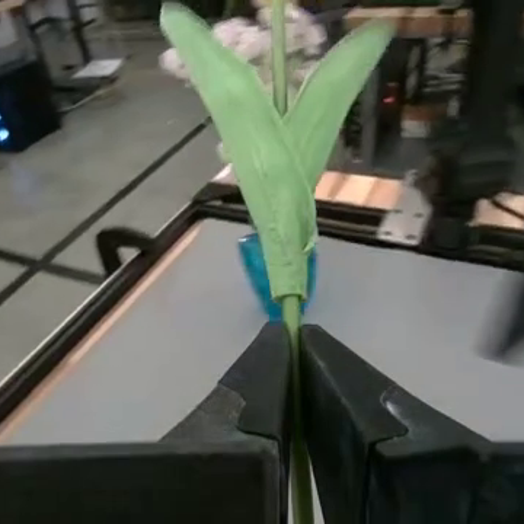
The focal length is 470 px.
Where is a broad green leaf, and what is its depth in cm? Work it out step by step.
Pixel: (248, 121)
Edges: (226, 153), (284, 129)
Apparent span = √((284 − 226)² + (153 − 129)²) = 63 px
True span ≈ 1.5 cm
Distance from the camera = focal length × true span / apparent span = 470 × 1.5 / 63 = 11.2 cm
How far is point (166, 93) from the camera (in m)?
3.82
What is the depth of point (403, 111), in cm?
222.2
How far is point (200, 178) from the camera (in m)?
2.69
